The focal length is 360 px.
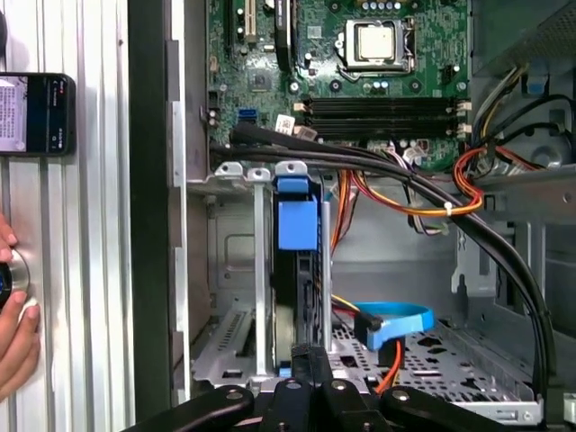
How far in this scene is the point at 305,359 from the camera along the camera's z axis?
5.77 inches

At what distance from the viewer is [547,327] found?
0.702 feet

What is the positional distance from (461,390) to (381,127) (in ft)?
0.73

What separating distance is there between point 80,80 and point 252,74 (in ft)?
0.57

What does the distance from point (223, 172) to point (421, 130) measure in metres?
0.22

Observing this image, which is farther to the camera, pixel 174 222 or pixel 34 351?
pixel 34 351

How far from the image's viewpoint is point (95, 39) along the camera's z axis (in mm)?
350

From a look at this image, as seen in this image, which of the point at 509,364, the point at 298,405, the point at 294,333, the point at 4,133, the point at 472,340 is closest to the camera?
the point at 298,405

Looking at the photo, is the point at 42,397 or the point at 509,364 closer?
the point at 509,364

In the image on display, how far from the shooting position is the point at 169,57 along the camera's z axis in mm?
183

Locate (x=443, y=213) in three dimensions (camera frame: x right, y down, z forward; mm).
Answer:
(109, -5, 250)

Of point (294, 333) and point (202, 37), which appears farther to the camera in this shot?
point (202, 37)

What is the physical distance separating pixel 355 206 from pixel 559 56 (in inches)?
8.42

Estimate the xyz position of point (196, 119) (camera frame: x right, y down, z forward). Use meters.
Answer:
(-0.080, -0.088, 0.309)

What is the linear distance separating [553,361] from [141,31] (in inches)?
11.55

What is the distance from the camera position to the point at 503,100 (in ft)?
1.10

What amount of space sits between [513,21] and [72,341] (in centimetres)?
49.4

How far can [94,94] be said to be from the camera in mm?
351

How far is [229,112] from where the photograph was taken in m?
0.33

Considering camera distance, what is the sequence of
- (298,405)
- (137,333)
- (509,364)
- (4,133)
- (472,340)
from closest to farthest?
1. (298,405)
2. (137,333)
3. (509,364)
4. (472,340)
5. (4,133)

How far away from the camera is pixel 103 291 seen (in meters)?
0.36

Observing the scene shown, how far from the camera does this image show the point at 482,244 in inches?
9.69

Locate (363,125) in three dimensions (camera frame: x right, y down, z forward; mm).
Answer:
(69, -88, 328)
